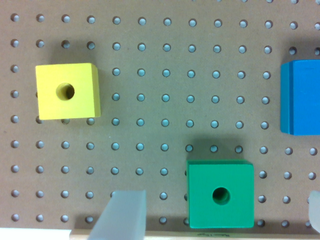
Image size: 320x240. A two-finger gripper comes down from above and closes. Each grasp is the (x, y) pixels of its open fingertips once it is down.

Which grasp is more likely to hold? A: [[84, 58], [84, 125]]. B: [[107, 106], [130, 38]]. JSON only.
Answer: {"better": "A", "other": "finger_hits_object"}

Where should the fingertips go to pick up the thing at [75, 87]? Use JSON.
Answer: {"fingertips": [[35, 94], [110, 91]]}

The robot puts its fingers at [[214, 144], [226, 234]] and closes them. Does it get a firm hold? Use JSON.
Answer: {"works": true}

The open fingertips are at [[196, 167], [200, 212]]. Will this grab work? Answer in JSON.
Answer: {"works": false, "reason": "too_narrow"}

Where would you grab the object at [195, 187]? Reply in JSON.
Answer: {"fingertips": [[174, 190], [258, 189]]}

